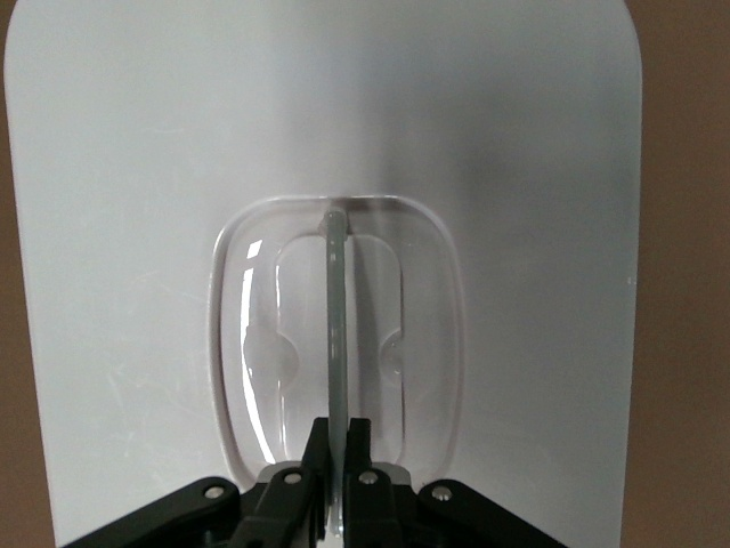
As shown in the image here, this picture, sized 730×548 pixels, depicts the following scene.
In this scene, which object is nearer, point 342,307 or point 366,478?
point 366,478

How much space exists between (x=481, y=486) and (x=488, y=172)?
0.427ft

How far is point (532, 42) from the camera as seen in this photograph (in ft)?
0.606

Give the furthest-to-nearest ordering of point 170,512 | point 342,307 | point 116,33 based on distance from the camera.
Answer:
1. point 116,33
2. point 342,307
3. point 170,512

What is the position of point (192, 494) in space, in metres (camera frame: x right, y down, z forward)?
(-0.043, 0.053, 0.108)

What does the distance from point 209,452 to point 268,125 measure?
0.150m

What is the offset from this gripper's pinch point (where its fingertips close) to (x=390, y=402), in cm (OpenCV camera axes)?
(2.0, -1.1, 2.0)

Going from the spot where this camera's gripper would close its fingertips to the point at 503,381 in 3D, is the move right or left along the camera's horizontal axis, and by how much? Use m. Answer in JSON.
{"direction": "right", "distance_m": 0.067}

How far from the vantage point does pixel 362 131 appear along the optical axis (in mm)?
186

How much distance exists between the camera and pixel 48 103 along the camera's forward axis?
20.8 centimetres

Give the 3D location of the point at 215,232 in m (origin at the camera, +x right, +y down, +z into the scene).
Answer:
(-0.068, -0.021, 0.196)

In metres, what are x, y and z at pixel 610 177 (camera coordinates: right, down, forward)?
(0.105, -0.044, 0.191)

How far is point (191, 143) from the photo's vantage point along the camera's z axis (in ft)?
0.672

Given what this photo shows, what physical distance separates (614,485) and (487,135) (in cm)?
15.7

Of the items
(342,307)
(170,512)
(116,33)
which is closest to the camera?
(170,512)

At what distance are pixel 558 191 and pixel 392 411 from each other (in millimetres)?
114

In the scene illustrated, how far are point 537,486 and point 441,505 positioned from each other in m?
0.100

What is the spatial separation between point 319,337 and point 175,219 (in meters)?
0.087

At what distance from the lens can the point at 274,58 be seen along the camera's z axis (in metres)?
0.193

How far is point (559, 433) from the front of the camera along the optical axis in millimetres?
186

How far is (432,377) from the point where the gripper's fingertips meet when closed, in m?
0.047

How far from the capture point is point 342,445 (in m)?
0.154

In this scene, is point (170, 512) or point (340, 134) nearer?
point (170, 512)

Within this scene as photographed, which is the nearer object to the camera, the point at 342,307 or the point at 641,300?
the point at 342,307

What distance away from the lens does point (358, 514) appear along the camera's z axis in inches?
3.85

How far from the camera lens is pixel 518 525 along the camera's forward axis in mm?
98

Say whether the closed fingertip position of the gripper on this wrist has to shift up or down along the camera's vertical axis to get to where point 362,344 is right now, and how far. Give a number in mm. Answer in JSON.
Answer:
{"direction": "up", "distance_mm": 35}
